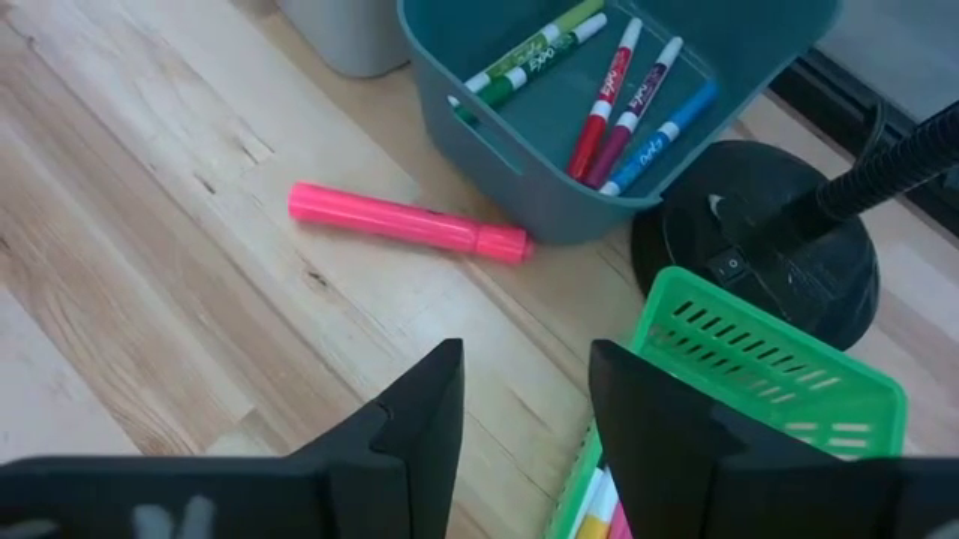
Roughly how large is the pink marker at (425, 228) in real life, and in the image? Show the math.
True span ≈ 12.0 cm
Opposite edges: (287, 199), (532, 251)
Span in pixels = √((532 − 287)² + (251 − 199)²) = 250 px
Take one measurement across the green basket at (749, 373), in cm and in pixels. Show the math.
True span ≈ 11.5 cm
Opposite edges: (645, 305), (904, 440)
Span in pixels = √((904 − 645)² + (440 − 305)²) = 292 px
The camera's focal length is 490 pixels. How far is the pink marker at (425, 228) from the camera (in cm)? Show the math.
Depth = focal length × true span ÷ span in pixels = 490 × 12.0 ÷ 250 = 23.5 cm
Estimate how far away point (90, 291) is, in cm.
21.9
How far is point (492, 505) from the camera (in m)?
0.211
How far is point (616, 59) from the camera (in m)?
0.295
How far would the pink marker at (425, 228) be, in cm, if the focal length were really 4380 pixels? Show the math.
Depth = focal length × true span ÷ span in pixels = 4380 × 12.0 ÷ 250 = 210.2 cm
